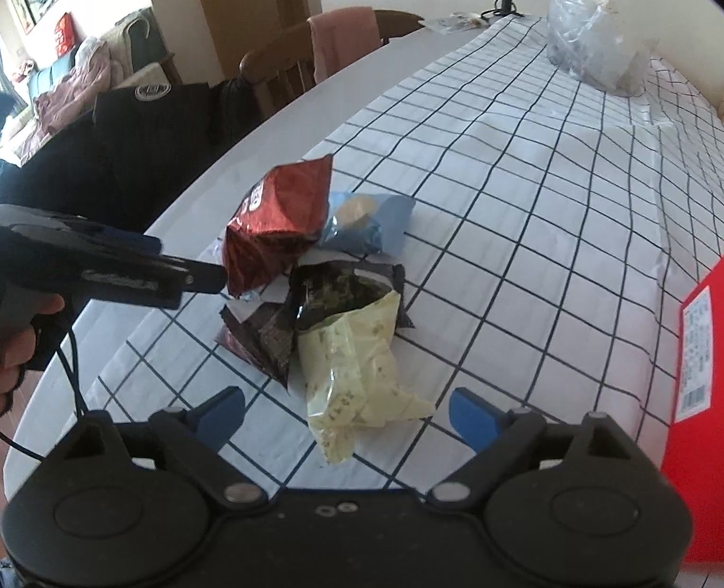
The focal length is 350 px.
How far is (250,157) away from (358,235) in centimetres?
18.4

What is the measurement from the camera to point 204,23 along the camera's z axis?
143.9 cm

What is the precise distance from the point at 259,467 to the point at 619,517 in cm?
19.0

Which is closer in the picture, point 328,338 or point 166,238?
point 328,338

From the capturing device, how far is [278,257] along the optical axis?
0.23 metres

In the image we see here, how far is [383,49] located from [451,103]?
0.818 ft

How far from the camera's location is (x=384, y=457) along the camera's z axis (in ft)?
0.60

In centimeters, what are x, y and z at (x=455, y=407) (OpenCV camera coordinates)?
(3.4, 4.1, 12.1)

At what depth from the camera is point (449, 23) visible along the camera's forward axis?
59.7 cm

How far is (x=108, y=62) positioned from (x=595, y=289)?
1988mm

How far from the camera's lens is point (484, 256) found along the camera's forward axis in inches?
9.97

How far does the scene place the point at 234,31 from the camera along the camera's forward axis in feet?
5.42

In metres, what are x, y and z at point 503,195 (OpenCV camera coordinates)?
(0.125, -0.088, 0.286)

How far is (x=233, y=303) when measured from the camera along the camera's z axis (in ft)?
0.62

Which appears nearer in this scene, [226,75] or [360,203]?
[360,203]

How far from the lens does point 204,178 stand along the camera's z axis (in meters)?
0.34

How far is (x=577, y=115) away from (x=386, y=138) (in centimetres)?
27.7

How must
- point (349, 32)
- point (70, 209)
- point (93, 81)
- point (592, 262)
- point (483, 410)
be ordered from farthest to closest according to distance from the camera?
point (93, 81) → point (349, 32) → point (70, 209) → point (592, 262) → point (483, 410)

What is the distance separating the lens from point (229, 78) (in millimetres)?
1811

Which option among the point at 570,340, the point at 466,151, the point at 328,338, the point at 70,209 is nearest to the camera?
the point at 328,338

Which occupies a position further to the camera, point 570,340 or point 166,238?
point 166,238

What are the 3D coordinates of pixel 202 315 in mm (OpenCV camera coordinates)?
(-119, 16, 244)

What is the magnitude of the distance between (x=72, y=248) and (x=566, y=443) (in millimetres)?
177
